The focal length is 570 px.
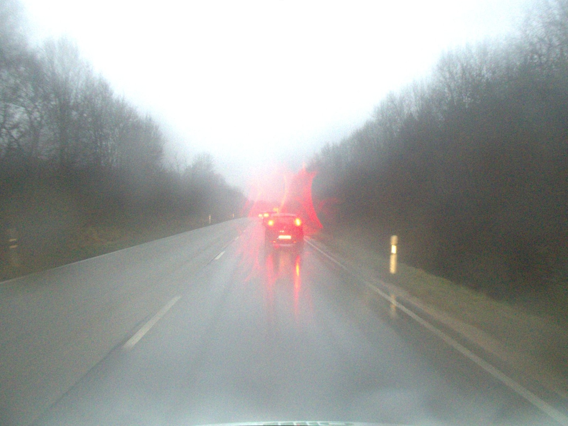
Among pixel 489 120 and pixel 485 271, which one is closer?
pixel 485 271

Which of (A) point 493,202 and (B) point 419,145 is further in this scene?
(B) point 419,145

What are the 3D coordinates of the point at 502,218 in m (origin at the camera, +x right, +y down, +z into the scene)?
(6.72, 0.17, 17.68)

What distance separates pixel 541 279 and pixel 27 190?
22.0 m

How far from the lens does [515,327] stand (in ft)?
25.4

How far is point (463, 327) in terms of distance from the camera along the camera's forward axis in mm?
7957

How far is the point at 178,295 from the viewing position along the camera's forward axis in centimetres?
1004

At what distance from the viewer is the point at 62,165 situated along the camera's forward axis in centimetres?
2964

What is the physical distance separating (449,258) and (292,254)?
6.21 m

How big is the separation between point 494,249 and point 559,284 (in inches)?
166

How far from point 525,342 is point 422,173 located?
2419 cm

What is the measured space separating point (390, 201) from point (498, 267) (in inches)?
484

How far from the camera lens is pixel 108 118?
3983 centimetres

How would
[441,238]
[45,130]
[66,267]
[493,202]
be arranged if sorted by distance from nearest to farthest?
[66,267]
[493,202]
[441,238]
[45,130]

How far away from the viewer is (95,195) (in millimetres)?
35413

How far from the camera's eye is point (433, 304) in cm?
981

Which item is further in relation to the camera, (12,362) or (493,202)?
(493,202)

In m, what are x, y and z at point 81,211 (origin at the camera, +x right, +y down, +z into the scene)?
(-10.99, -0.11, 31.03)

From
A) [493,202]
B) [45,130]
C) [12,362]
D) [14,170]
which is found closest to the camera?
[12,362]

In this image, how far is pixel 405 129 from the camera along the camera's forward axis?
31.0 metres

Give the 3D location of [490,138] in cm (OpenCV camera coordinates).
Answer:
(816, -279, 2278)

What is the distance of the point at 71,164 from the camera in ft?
98.6

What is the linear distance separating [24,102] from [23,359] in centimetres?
2175
